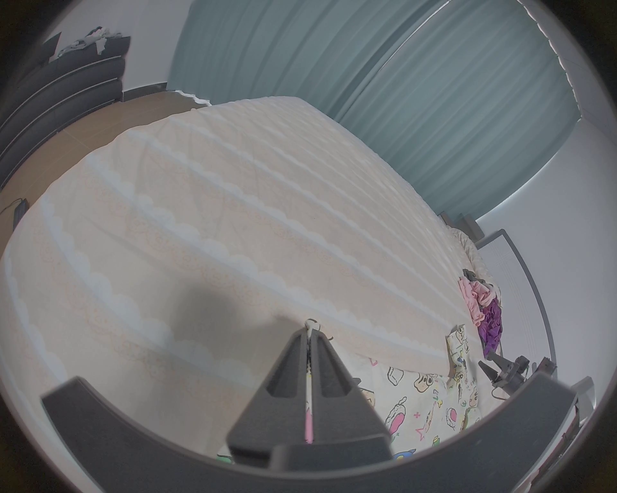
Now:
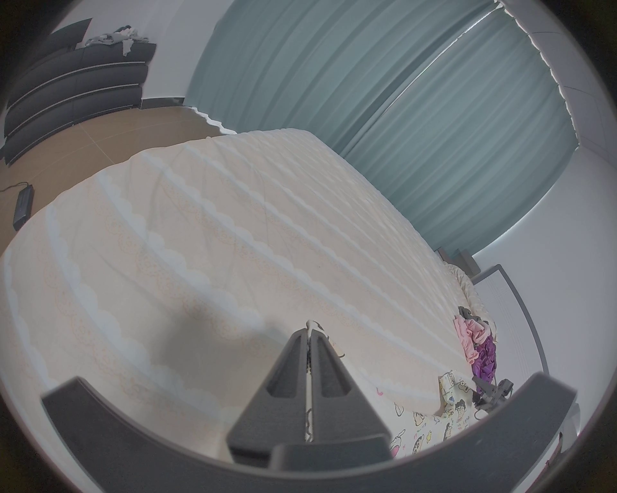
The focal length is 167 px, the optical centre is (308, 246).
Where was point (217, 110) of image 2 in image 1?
[203, 89]
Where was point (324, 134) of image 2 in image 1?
[315, 100]
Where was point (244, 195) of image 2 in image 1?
[232, 155]
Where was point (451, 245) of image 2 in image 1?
[453, 209]
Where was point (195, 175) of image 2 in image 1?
[181, 141]
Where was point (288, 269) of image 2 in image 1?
[281, 219]
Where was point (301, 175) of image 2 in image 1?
[292, 136]
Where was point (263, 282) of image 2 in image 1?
[254, 232]
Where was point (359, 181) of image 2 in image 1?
[355, 143]
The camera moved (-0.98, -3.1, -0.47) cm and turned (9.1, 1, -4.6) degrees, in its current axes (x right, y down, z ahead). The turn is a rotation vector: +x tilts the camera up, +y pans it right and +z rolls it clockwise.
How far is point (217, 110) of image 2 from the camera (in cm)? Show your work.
Match in image 1: (203, 89)
Lens distortion: too large to triangulate
Depth ≈ 127.7 cm
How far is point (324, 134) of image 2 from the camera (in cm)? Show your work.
Match in image 1: (315, 100)
Lens distortion: too large to triangulate
Depth ≈ 118.6 cm
